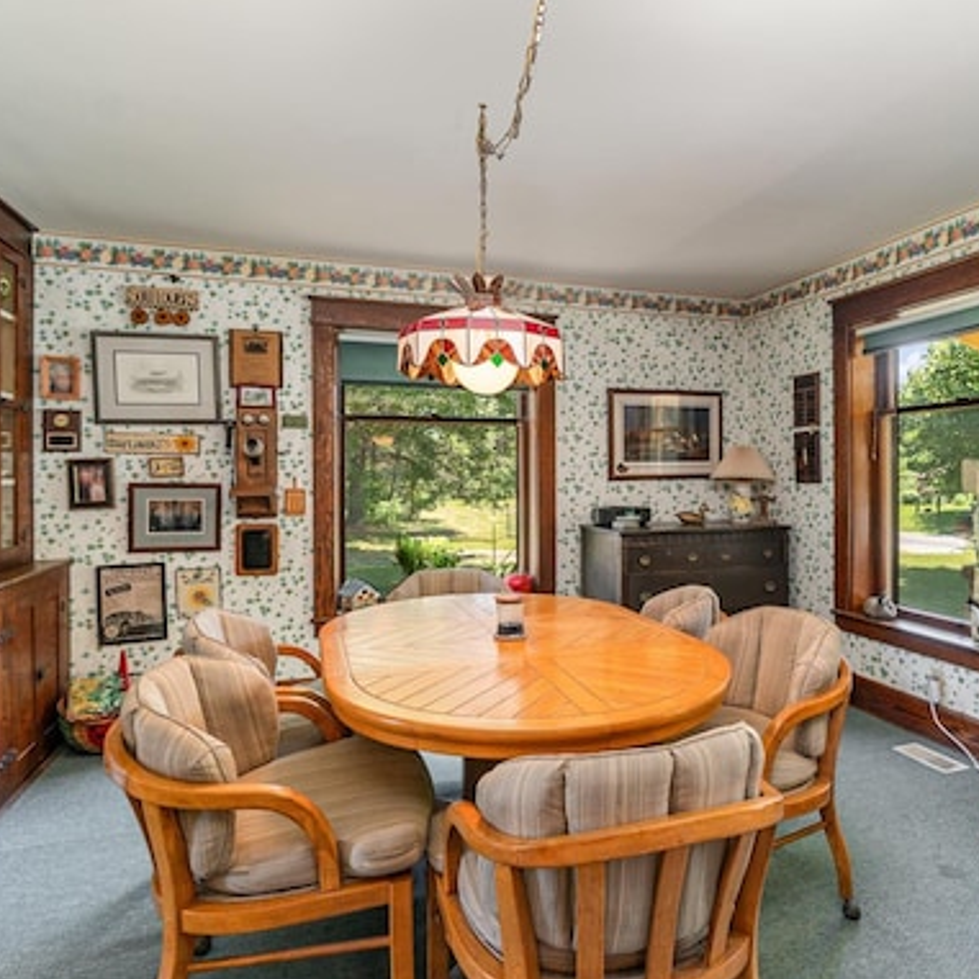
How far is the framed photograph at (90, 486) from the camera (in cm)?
395.2
